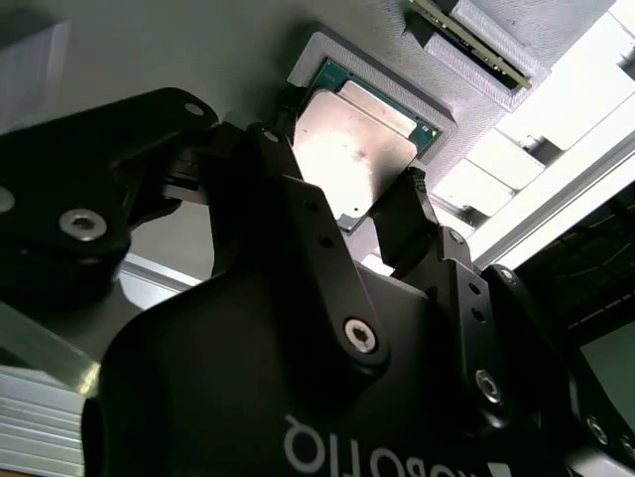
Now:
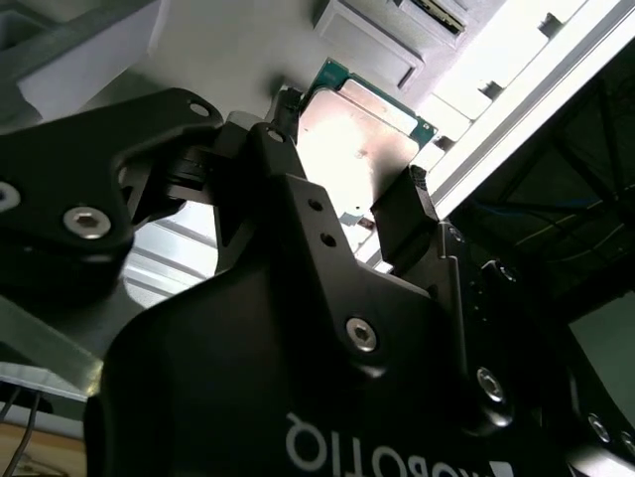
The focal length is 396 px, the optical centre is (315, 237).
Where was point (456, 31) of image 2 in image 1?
[514, 84]
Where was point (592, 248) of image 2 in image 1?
[602, 264]
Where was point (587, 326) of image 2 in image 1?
[600, 350]
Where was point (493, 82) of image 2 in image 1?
[546, 140]
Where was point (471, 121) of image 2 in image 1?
[513, 190]
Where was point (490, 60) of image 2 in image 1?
[547, 112]
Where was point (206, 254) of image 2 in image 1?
hidden
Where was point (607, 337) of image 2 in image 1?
[622, 363]
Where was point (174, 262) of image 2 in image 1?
hidden
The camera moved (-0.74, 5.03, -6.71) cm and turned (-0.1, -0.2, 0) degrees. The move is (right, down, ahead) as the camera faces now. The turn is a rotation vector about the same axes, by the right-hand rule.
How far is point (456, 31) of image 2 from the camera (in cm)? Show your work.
In image 1: (514, 84)
Lens distortion: small
Corrected for the turn = (514, 84) rotated by (0.1, 0.2, 0) degrees = (516, 83)
Disparity in x = 516 - 456 = 60 px
Pixels from centre = 516 - 315 = 201 px
Depth = (focal length * move right - pixels from centre * move ahead) / disparity = (396 * (-0.74) - 201 * (-6.71)) / 60 = (-293.04 - (-1348.71)) / 60 = 1055.67 / 60 = 17.6 cm
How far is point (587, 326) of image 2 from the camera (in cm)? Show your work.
In image 1: (600, 350)
Lens distortion: small
Corrected for the turn = (600, 350) rotated by (0.1, 0.2, 0) degrees = (602, 350)
Disparity in y = 350 - 326 = 24 px
Pixels from centre = 350 - 237 = 113 px
Depth = (focal length * move down - pixels from centre * move ahead) / disparity = (396 * 5.03 - 113 * (-6.71)) / 24 = (1991.88 - (-758.23)) / 24 = 2750.11 / 24 = 114.6 cm
